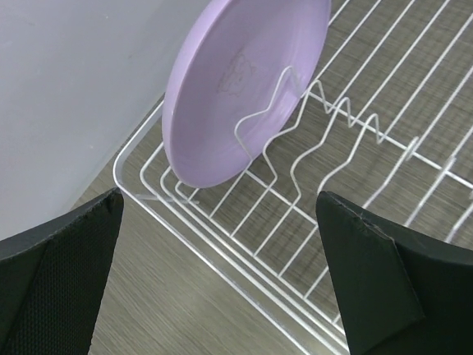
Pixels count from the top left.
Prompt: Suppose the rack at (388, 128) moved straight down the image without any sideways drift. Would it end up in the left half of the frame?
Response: No

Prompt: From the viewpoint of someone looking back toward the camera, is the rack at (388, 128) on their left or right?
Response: Left

